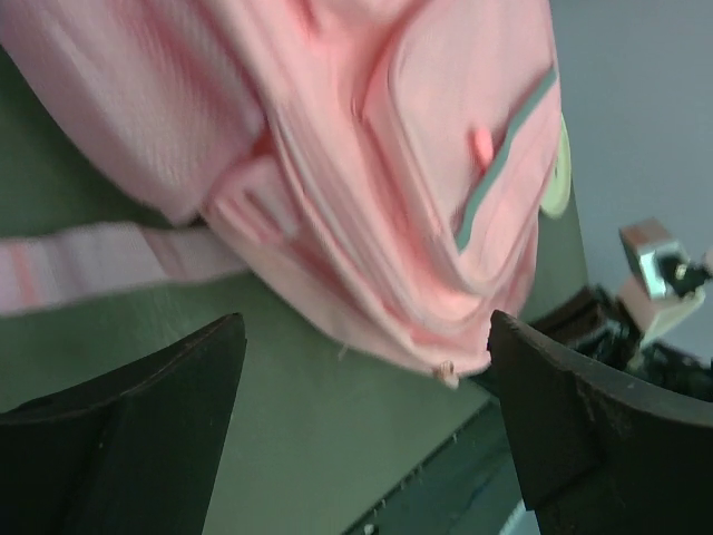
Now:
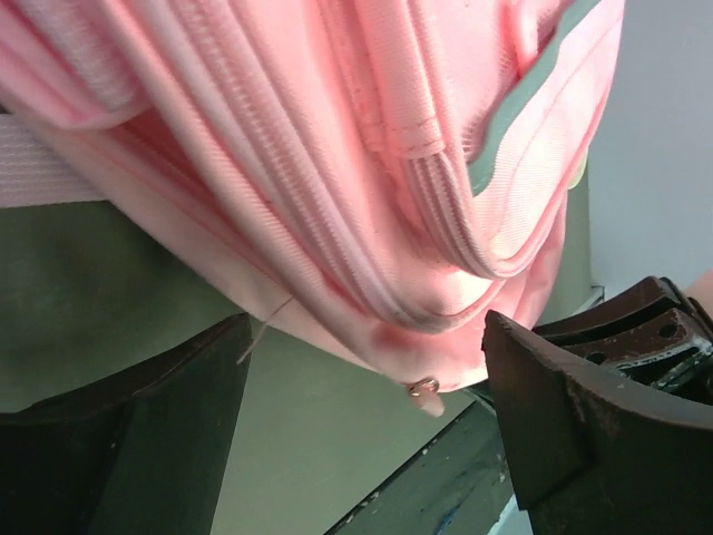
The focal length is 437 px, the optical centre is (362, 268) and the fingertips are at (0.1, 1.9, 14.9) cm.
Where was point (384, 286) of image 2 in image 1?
[414, 305]
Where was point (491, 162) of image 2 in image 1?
[469, 230]
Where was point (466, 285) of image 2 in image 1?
[464, 302]
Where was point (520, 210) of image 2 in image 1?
[493, 253]
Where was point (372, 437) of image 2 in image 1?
[414, 423]
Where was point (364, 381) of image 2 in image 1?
[404, 381]
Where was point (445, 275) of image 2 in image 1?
[450, 296]
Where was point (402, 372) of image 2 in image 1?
[430, 360]
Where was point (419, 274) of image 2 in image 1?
[435, 296]
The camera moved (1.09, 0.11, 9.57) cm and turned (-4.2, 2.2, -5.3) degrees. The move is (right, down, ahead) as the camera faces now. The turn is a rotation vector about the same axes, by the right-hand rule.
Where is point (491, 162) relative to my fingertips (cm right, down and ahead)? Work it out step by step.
In image 1: (469, 230)
Lens distortion: small
Corrected for the turn = (469, 230) rotated by (4.2, -2.2, 5.3) degrees = (457, 207)
Parallax in y = 207 − 162 = 45 px
Pixels from centre = 207 − 268 = -61 px
Depth = (focal length × move down − pixels from centre × move ahead) / parallax = (437 × 0.11 − (-61) × 9.57) / 45 = (48.07 − (-583.77)) / 45 = 631.84 / 45 = 14.0 cm
Right of the camera = (x − centre x) × depth / focal length = (491 − 362) × 14.0 / 437 = 4.1 cm
Down from the camera = (y − centre y) × depth / focal length = (162 − 268) × 14.0 / 437 = -3.4 cm
From the fingertips = (right, down, depth) − fingertips = (4.1, -3.4, 14.0) − (0.1, 1.9, 14.9) = (4.0, -5.3, -0.9) cm
Is that point where the fingertips would close? no
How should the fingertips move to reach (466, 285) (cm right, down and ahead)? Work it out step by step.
In image 1: (464, 302)
Lens distortion: small
Corrected for the turn = (464, 302) rotated by (4.2, -2.2, 5.3) degrees = (444, 278)
Parallax in x = 444 − 466 = -22 px
Pixels from centre = 444 − 362 = 82 px
Depth = (focal length × move right − pixels from centre × move ahead) / parallax = (437 × 1.09 − 82 × 9.57) / (-22) = (476.33 − 784.74) / (-22) = -308.41 / (-22) = 14.0 cm
Right of the camera = (x − centre x) × depth / focal length = (466 − 362) × 14.0 / 437 = 3.3 cm
Down from the camera = (y − centre y) × depth / focal length = (285 − 268) × 14.0 / 437 = 0.5 cm
From the fingertips = (right, down, depth) − fingertips = (3.3, 0.5, 14.0) − (0.1, 1.9, 14.9) = (3.2, -1.4, -0.9) cm
Is that point where the fingertips would close? maybe
